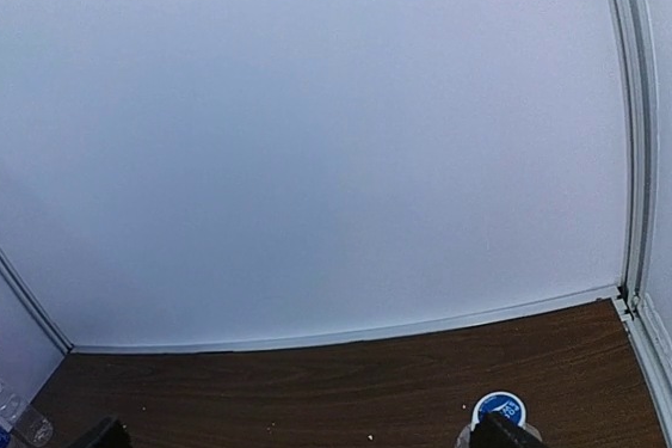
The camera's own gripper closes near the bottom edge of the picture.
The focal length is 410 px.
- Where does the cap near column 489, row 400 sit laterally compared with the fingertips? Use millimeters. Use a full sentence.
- The side-to-side move that centers the gripper on the cap near column 489, row 400 is 104 mm right.
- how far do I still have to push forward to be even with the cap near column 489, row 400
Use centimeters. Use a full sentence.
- Measured along the approach axis, the fingertips are short of the cap near column 489, row 400 by 7.4 cm.
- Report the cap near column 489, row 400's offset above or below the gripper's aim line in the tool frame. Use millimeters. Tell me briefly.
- You'd move 76 mm down.
